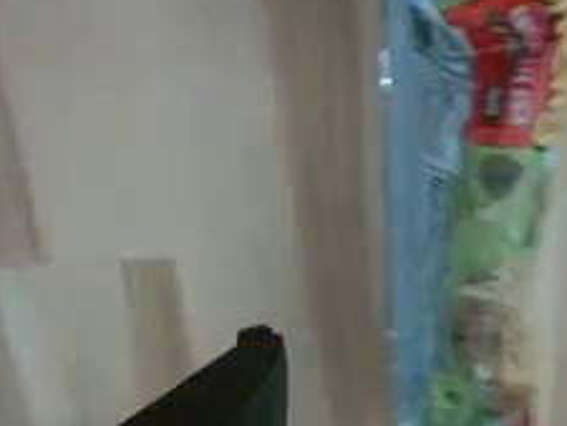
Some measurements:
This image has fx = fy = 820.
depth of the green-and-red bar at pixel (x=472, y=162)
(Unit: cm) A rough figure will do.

14 cm.

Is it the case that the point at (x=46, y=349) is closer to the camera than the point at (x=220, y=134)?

No.

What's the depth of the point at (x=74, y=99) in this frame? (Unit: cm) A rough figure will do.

17 cm.

